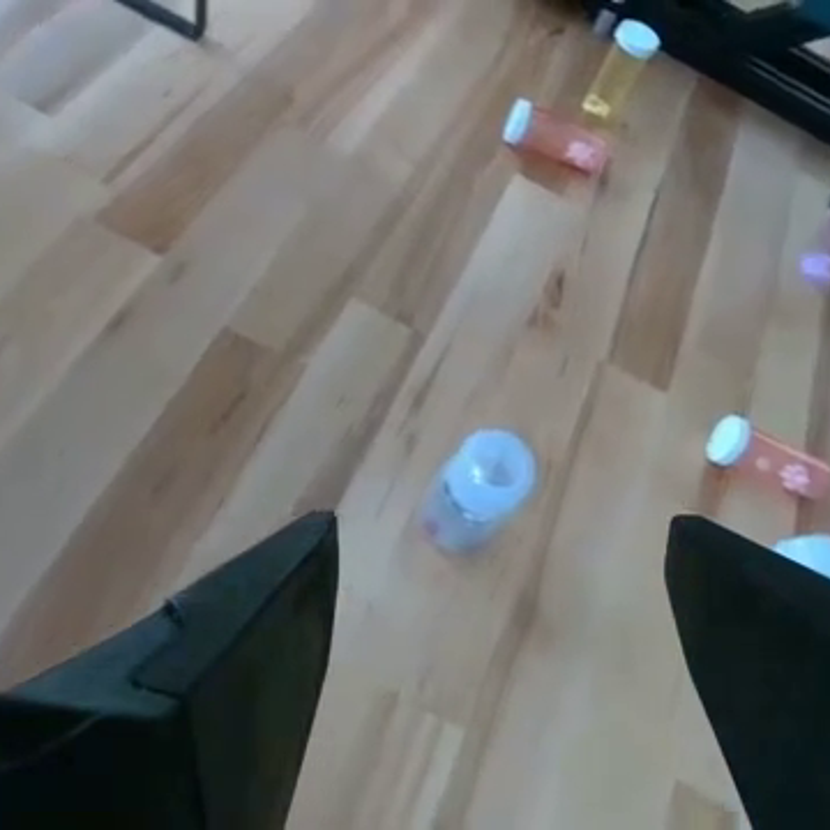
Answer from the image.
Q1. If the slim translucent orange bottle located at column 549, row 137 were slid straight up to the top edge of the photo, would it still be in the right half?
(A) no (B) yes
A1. (B) yes

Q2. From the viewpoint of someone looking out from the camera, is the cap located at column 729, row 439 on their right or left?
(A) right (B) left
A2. (A) right

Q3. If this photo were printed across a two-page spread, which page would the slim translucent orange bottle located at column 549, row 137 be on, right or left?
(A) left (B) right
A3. (B) right

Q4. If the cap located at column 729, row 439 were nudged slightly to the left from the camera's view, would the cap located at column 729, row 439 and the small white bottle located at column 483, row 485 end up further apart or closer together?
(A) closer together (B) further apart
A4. (A) closer together

